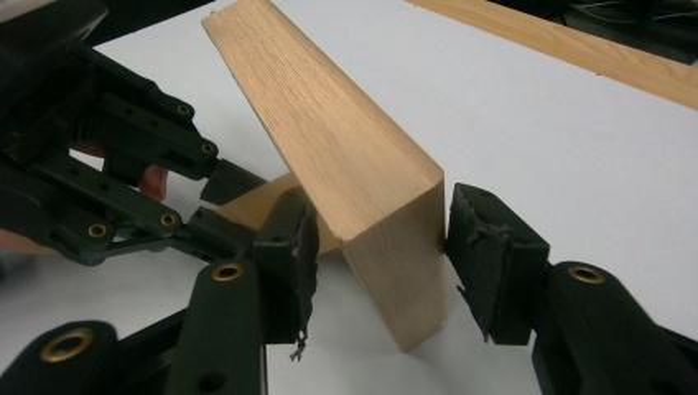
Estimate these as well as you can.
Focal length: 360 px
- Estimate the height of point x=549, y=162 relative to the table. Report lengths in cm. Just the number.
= 0.0
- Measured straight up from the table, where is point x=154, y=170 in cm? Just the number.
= 6.2
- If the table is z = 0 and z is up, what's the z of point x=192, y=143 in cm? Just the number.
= 7.5
